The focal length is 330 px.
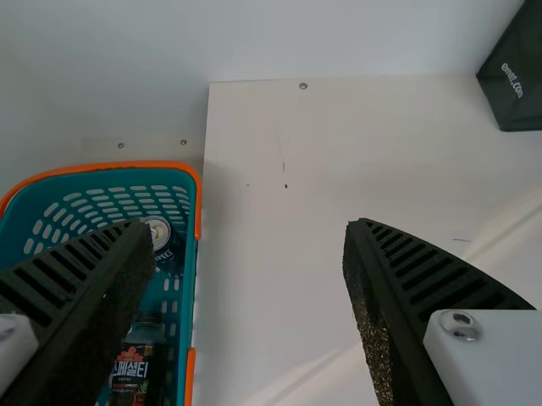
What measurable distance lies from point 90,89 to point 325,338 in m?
0.580

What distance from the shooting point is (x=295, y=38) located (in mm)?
526

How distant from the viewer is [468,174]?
0.502 metres

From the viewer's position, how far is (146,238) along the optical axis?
112mm

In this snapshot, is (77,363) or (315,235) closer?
(77,363)

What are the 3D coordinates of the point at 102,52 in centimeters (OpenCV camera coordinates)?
(-27.5, -23.8, 53.3)

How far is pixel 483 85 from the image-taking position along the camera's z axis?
1.886 ft

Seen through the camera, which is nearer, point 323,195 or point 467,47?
point 323,195

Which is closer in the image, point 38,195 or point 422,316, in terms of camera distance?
point 422,316

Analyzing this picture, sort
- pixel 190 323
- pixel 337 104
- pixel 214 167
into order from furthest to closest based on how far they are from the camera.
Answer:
pixel 337 104 > pixel 214 167 > pixel 190 323

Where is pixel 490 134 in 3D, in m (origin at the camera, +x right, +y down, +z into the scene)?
(0.360, -0.105, 0.535)

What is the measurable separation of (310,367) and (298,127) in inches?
14.10

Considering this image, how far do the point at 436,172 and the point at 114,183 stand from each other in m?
0.494

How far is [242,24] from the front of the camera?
50.0 cm

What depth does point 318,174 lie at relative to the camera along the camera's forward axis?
510mm

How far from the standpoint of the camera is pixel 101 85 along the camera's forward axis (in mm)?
595

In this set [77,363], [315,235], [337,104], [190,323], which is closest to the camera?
[77,363]

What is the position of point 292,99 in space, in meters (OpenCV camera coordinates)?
(0.038, -0.172, 0.578)

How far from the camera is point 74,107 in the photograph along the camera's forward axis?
63.9 centimetres

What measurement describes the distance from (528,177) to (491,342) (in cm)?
56.2

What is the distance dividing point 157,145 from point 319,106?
36.9cm

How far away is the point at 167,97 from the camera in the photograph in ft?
2.071

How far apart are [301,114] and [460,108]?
0.890 ft
